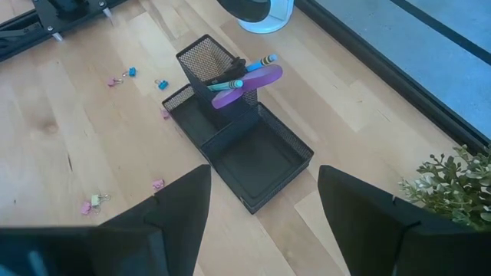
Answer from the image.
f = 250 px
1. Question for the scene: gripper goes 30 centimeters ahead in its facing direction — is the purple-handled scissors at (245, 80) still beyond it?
no
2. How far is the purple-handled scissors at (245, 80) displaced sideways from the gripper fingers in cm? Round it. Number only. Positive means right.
-1
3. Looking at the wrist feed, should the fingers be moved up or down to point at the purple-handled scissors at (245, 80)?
up
